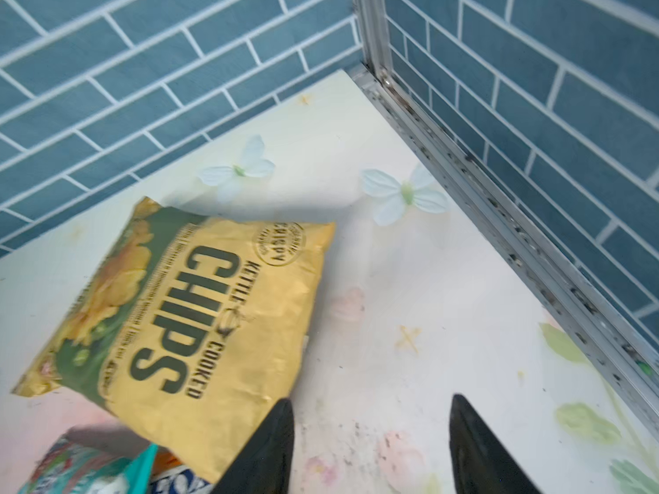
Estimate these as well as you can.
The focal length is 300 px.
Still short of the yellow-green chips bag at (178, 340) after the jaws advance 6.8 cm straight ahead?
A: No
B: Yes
B: Yes
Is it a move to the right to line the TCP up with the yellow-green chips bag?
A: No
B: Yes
A: No
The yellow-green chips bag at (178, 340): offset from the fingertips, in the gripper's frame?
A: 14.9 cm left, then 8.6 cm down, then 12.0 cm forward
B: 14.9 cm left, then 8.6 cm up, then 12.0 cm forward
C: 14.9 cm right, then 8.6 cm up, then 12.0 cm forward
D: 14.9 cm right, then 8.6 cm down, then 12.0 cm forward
A: 14.9 cm left, then 8.6 cm down, then 12.0 cm forward
